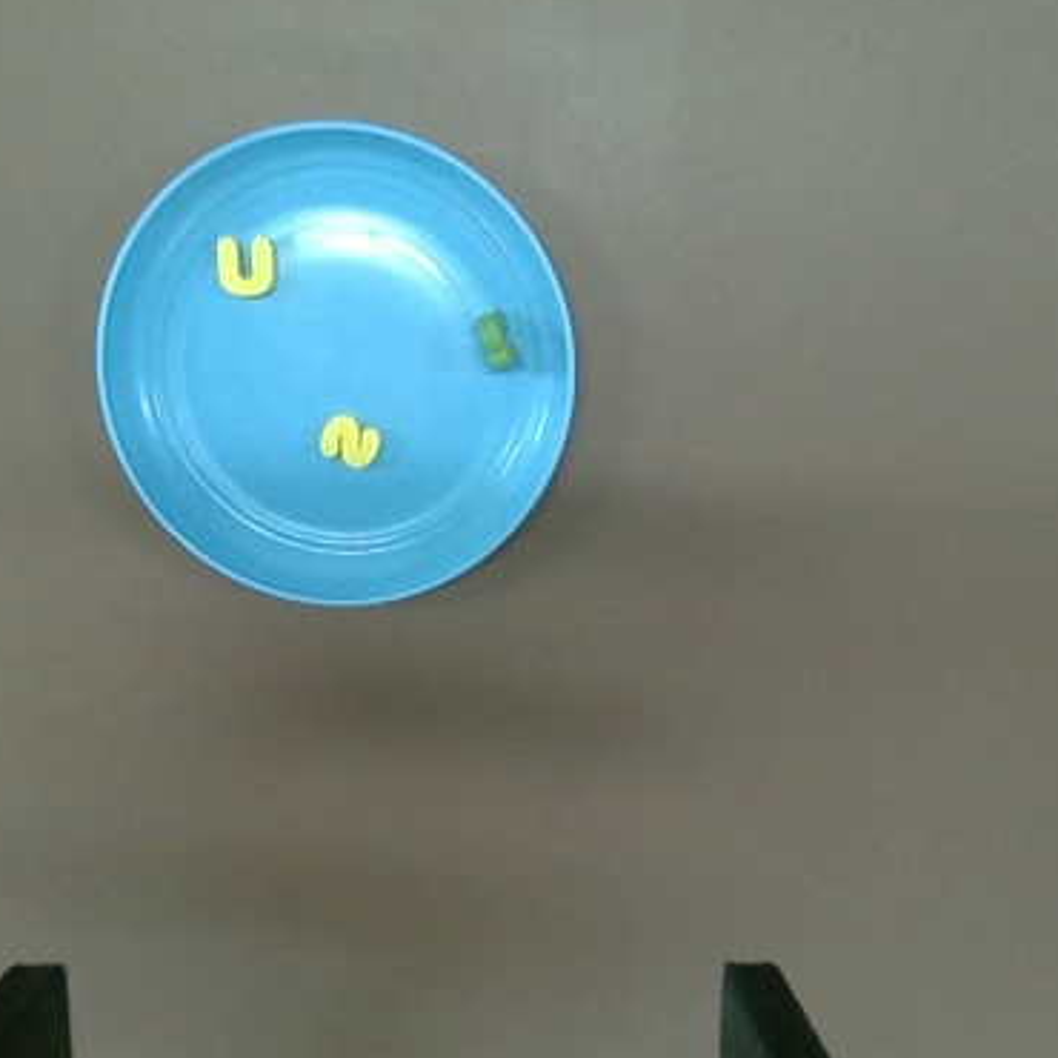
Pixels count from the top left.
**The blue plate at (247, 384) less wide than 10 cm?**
No.

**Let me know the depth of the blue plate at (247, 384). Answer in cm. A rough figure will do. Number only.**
48

